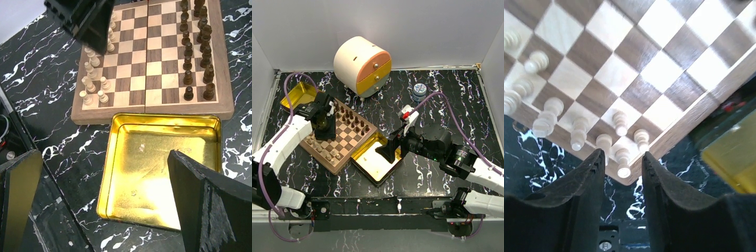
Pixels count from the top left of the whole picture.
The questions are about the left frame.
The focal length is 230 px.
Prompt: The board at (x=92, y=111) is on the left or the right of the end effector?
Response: left

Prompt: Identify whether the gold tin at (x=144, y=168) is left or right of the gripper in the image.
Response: right

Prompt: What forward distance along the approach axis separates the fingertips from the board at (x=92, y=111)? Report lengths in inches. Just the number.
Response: 8.6

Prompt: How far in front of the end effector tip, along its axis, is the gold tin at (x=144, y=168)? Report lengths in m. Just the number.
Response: 0.112

